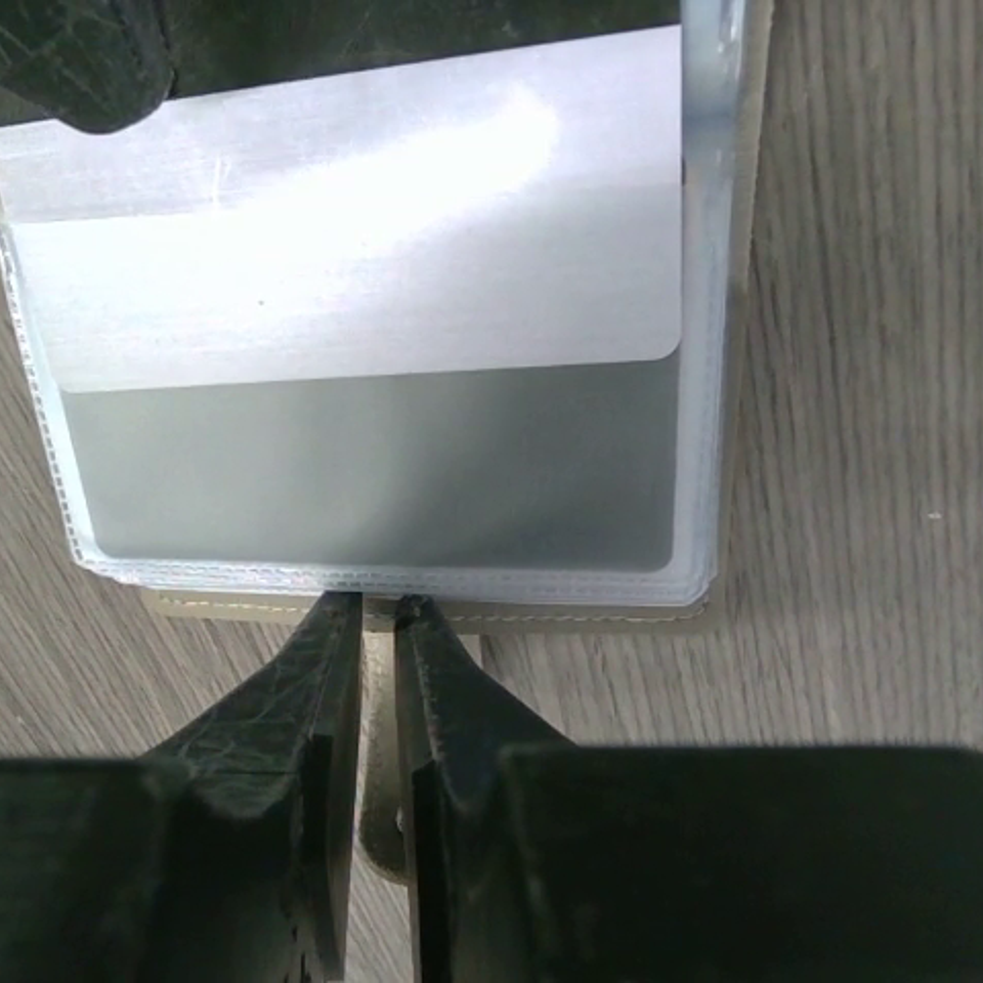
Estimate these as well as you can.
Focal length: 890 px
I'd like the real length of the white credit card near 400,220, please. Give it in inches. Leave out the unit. 3.4
